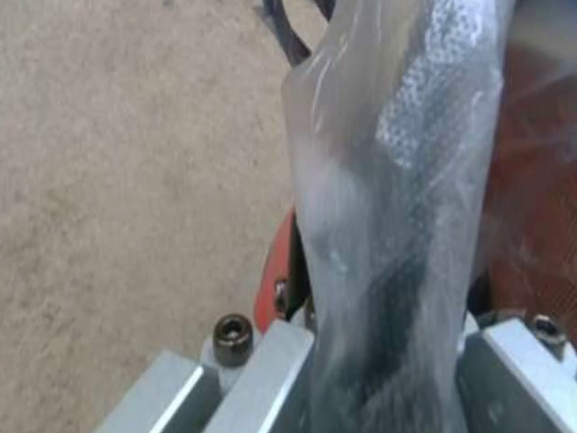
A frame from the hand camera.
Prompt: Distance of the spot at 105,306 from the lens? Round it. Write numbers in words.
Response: Forty-one centimetres

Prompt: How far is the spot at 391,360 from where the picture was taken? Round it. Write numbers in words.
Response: Eight centimetres

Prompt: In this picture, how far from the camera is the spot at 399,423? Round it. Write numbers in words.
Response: Nine centimetres

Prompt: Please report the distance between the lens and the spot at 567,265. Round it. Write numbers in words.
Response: Twenty centimetres

